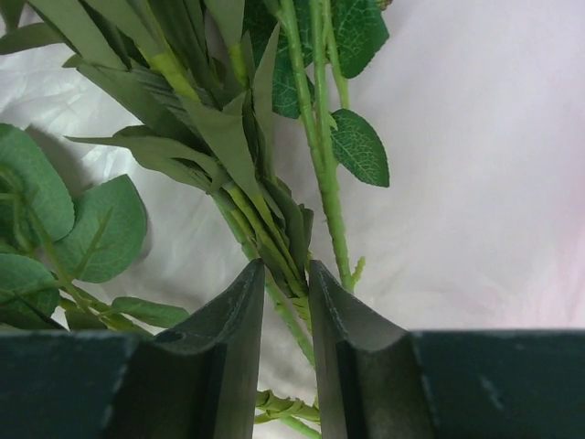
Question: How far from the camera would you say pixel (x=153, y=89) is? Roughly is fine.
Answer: Around 11 cm.

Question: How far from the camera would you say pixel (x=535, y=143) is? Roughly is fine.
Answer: Around 18 cm.

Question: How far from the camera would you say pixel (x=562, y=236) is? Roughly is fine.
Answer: Around 20 cm.

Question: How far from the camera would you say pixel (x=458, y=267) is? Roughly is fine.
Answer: Around 19 cm.

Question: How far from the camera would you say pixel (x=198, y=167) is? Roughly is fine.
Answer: Around 13 cm.

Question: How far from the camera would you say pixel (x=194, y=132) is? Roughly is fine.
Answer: Around 12 cm.

